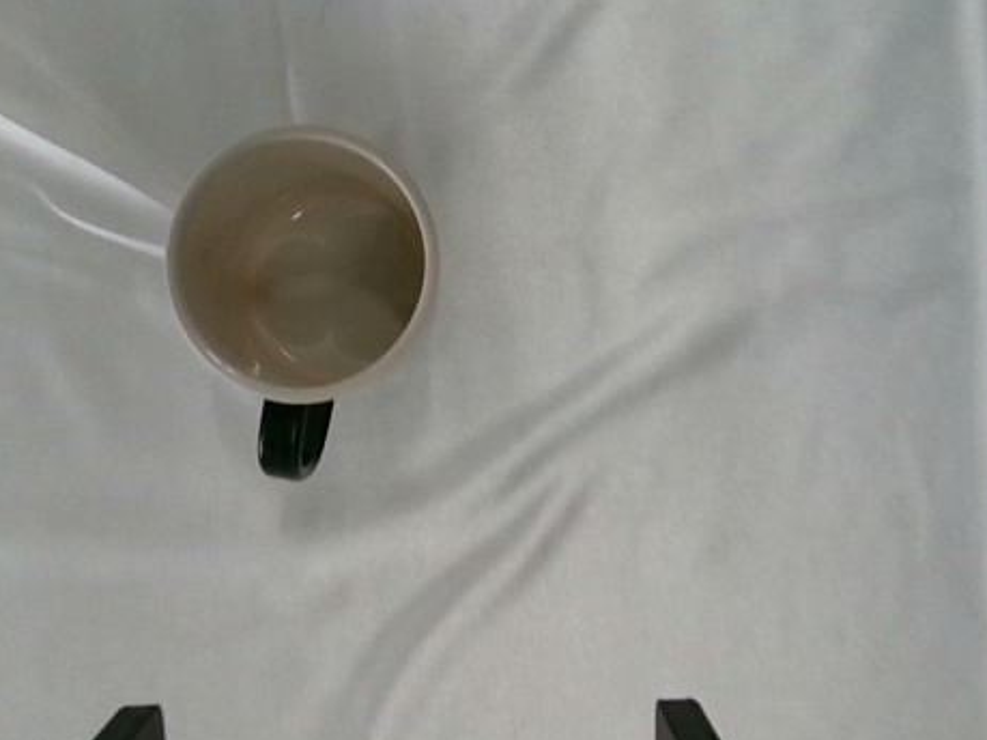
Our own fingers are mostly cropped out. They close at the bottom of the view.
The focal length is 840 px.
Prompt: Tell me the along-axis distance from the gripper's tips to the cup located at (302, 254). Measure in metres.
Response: 0.213 metres.

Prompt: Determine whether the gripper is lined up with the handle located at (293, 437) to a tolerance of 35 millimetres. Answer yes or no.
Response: No.

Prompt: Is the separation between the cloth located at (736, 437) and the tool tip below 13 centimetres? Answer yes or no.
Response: No.

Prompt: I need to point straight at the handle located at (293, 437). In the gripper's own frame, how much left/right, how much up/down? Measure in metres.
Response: Left by 0.055 metres / up by 0.031 metres.

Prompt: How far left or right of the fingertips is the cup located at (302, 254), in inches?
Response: Left by 2.3 inches.

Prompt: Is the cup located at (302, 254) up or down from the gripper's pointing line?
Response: Up.

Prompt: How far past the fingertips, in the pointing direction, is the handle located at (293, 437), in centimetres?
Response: 16.2 centimetres.

